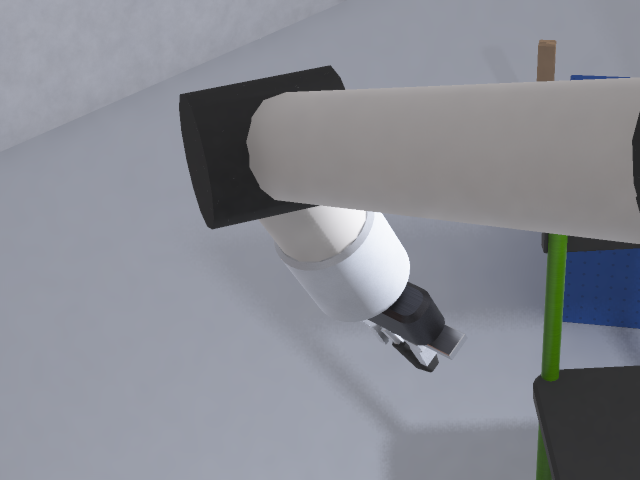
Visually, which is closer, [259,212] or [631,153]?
[631,153]

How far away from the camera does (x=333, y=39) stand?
4.192 meters

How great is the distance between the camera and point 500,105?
0.412 m

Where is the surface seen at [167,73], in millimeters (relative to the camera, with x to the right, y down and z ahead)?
(-529, -578, 3987)

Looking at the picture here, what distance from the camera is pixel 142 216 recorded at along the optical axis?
10.580 ft

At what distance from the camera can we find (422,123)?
0.445m

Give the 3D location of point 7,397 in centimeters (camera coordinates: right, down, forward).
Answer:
(-70.6, 35.6, 259.5)

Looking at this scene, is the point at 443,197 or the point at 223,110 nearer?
the point at 443,197

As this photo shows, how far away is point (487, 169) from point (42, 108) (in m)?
3.416

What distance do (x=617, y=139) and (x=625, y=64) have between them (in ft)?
12.020

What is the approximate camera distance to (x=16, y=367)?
268.5 centimetres

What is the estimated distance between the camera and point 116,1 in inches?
146.78

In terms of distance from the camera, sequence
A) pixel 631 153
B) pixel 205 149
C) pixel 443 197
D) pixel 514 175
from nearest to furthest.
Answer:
pixel 631 153 → pixel 514 175 → pixel 443 197 → pixel 205 149

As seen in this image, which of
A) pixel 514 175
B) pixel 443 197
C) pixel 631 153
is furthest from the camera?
pixel 443 197

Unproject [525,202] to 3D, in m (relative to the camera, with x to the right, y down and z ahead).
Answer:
(0.071, -0.013, 0.399)

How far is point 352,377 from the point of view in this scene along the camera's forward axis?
8.453ft

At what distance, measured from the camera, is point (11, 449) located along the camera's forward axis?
244.9cm

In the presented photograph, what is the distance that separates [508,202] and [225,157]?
0.192 m

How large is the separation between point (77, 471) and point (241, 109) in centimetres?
194.7

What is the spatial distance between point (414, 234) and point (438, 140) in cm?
263.1

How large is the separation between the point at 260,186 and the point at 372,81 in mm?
3346

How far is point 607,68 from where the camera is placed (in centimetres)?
383.8
